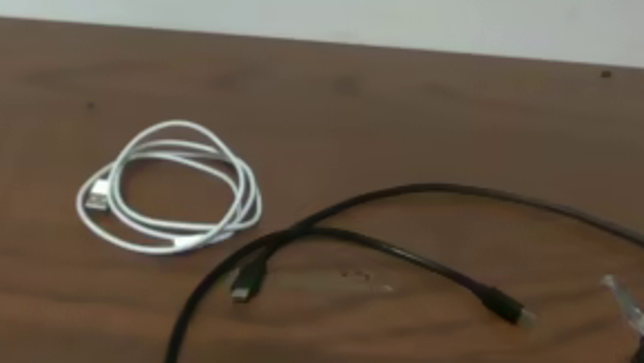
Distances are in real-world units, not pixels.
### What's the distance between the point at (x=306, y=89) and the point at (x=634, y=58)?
314 mm

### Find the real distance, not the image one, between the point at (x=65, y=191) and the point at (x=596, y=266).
298 mm

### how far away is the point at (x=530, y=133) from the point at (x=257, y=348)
293 mm

